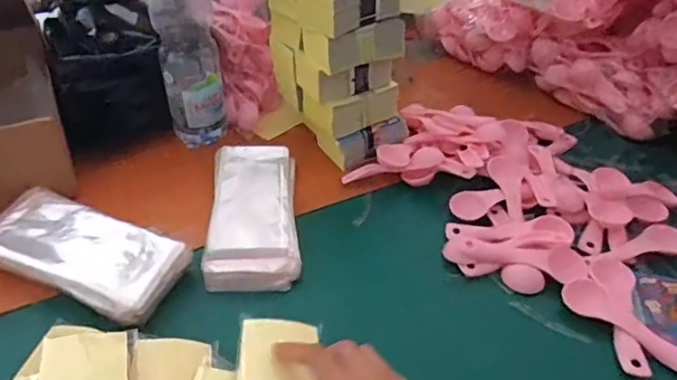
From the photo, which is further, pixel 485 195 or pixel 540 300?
pixel 485 195

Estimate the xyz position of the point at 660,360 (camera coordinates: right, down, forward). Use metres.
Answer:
(0.247, 0.131, 0.441)

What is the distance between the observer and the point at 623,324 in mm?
457

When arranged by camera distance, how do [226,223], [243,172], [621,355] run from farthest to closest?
[243,172] → [226,223] → [621,355]

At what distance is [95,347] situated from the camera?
14.96 inches

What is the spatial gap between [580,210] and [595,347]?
0.156 metres

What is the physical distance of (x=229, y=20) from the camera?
0.673 meters

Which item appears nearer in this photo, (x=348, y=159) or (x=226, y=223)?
(x=226, y=223)

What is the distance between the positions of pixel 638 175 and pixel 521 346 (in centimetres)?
33.2

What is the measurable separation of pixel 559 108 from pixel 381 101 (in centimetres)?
27.9

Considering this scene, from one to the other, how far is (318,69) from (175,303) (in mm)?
281

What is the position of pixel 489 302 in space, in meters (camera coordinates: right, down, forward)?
(0.133, 0.100, 0.495)

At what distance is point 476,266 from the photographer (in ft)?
1.665

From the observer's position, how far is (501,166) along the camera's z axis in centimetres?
59.8

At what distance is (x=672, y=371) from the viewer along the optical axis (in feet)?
1.426

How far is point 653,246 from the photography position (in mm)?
538

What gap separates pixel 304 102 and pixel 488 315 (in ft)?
0.996

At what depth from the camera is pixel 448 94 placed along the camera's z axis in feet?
2.924

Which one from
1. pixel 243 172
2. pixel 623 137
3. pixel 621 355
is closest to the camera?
pixel 621 355

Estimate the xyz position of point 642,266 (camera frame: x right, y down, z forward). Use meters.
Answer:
(0.281, 0.071, 0.528)

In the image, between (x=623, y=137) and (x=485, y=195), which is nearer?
(x=485, y=195)

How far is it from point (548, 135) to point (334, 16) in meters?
0.315

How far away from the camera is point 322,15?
20.88 inches
